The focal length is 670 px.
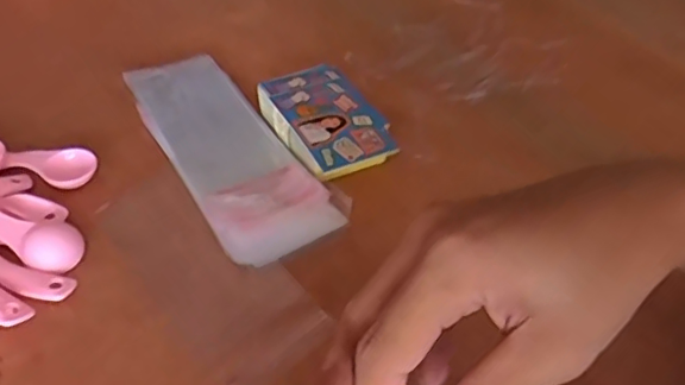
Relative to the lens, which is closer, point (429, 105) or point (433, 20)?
point (429, 105)

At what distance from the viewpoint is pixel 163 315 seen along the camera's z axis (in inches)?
15.46

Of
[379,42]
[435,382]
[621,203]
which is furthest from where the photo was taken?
[379,42]

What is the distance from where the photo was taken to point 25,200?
17.57 inches

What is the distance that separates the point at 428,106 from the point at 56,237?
12.07 inches

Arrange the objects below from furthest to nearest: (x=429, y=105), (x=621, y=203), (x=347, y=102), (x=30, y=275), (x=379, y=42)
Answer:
1. (x=379, y=42)
2. (x=429, y=105)
3. (x=347, y=102)
4. (x=30, y=275)
5. (x=621, y=203)

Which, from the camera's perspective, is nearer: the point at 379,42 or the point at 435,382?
the point at 435,382

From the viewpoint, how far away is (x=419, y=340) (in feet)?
0.71

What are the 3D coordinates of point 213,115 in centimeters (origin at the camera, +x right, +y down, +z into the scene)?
(-10.2, -6.1, 53.4)

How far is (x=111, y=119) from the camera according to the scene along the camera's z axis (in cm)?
53.1

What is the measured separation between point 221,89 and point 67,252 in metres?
0.20

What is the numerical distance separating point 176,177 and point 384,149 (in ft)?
0.49

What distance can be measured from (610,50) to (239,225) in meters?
0.41

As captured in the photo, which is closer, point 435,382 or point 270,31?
point 435,382

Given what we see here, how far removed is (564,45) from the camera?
0.65 metres

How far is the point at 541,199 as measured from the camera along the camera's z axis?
0.24m

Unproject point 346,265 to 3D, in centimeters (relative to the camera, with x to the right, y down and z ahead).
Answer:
(0.3, 4.7, 43.3)

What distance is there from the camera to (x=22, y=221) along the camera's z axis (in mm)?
428

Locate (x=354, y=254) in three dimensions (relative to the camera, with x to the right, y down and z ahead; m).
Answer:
(0.008, 0.041, 0.440)

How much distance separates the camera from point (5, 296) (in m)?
0.38

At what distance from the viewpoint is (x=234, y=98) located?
55.1 cm

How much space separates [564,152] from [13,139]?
428 millimetres

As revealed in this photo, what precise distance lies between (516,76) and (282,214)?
0.27 m
